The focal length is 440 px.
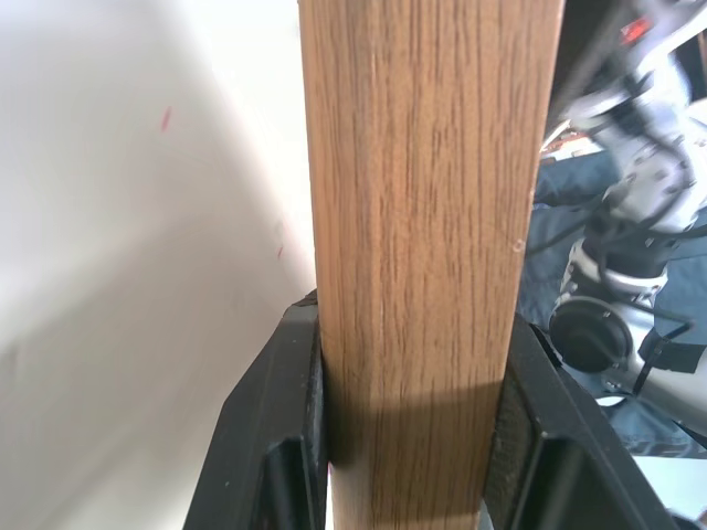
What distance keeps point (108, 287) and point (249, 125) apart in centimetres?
10.4

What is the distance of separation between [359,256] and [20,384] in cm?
8.4

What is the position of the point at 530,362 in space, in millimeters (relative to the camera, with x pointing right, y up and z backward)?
(28, -15, -67)

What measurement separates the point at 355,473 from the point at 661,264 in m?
0.33

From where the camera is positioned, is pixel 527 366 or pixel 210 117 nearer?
pixel 527 366

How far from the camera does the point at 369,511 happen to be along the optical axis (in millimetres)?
73

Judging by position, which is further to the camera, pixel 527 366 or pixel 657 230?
pixel 657 230

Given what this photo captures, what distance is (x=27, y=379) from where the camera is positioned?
0.308 feet

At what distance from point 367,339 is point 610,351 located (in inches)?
13.37

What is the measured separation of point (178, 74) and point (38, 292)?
9.7 cm

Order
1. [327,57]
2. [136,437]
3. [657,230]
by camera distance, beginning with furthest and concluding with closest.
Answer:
[657,230] > [136,437] > [327,57]

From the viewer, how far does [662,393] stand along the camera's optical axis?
32.3cm

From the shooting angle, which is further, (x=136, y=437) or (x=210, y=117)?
(x=210, y=117)

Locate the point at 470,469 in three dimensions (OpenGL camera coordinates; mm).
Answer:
(19, -34, -71)

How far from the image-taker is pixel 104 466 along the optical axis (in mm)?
105

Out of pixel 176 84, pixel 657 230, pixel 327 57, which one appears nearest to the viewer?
pixel 327 57

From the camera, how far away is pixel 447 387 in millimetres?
65

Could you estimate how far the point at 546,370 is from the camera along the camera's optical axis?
0.217ft

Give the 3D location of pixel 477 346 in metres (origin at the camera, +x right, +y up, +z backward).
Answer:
(0.018, -0.012, -0.063)

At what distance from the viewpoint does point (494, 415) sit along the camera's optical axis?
0.07 m

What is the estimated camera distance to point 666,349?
1.067 feet

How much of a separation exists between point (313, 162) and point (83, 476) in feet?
0.31

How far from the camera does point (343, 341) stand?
0.06 m
